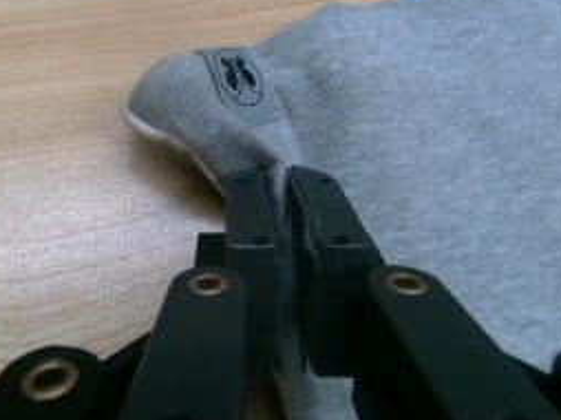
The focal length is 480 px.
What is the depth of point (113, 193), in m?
0.114
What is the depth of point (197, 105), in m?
0.094
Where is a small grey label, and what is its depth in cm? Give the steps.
Position in the image: (244, 91)
Endpoints: (224, 49), (259, 122)
Apparent span = sqrt((259 - 224)^2 + (122 - 49)^2) = 81 px
Real span ≈ 1.7 cm
Distance from the camera = focal length * real span / apparent span = 480 * 1.7 / 81 = 10.1 cm
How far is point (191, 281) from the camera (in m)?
0.070
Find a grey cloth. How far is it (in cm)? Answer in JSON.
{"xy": [489, 96], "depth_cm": 12.9}
